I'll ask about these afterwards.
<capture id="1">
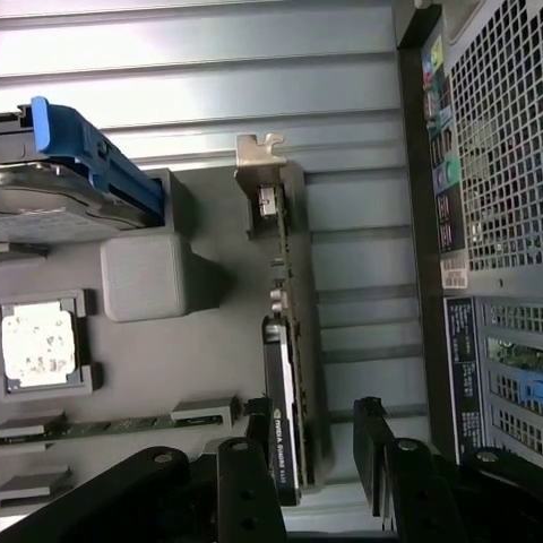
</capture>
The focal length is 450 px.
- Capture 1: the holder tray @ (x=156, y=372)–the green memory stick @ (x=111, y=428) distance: 4.2 centimeters
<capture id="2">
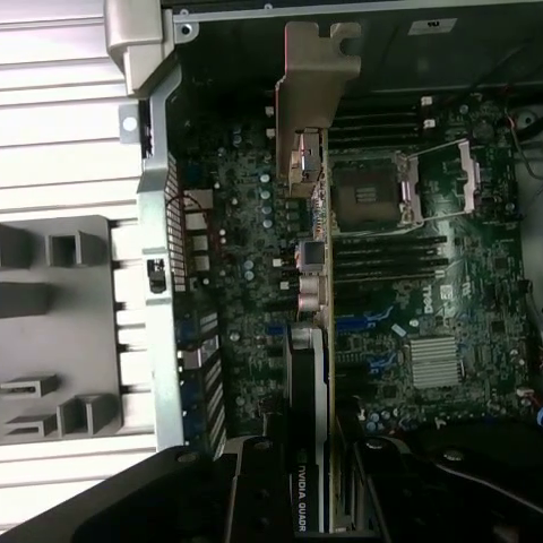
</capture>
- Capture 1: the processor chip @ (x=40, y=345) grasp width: 4.6 centimeters
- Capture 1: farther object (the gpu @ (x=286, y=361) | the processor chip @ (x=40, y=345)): The processor chip
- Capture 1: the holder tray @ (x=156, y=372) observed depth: 28.7 centimeters
